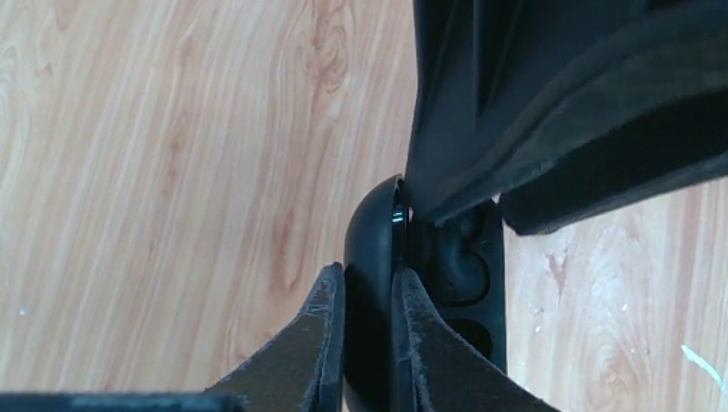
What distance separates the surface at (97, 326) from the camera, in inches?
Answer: Its depth is about 13.8 in.
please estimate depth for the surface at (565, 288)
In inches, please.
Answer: About 14.3 in from the camera.
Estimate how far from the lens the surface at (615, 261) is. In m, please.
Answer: Roughly 0.367 m from the viewpoint.
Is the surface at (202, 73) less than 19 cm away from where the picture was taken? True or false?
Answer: false
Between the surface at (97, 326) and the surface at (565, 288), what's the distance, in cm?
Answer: It's about 27.0 cm.
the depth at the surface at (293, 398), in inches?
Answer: Close to 3.0 in.
